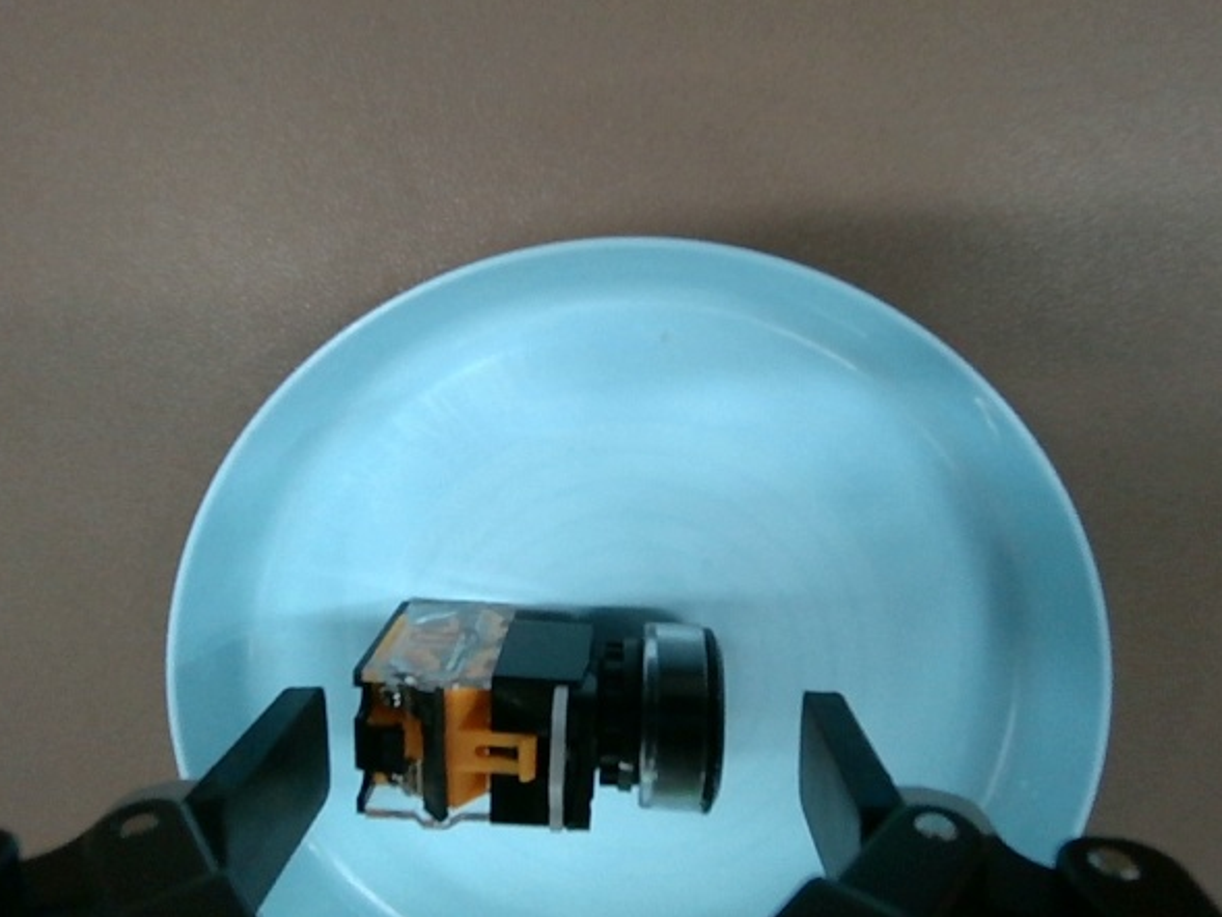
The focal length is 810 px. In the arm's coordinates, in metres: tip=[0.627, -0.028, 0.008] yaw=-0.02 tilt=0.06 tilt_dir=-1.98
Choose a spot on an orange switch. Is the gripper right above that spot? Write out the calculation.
Orange switch: at (542, 718)
Where the gripper would land: (564, 736)
Offset right in the picture ≈ -0.001 m
Offset up in the picture ≈ 0.015 m
Picture right, in the arm's axes = (cos(yaw), sin(yaw)) = (cos(-0.02), sin(-0.02)) = (1.000, -0.020)
Picture up, in the arm's axes = (-sin(yaw), cos(yaw)) = (0.020, 1.000)
Move = offset right × picture right + offset up × picture up = -0.001 × (1.000, -0.020) + 0.015 × (0.020, 1.000) = (-0.001, 0.015) m
Goal = tip + move = (0.627, -0.028) + (-0.001, 0.015) = (0.626, -0.013) m
Distance to move = √((-0.001)² + 0.015²) = 0.015 m
Lined up (within 0.02 m)? 0.015 < 0.02, so yes
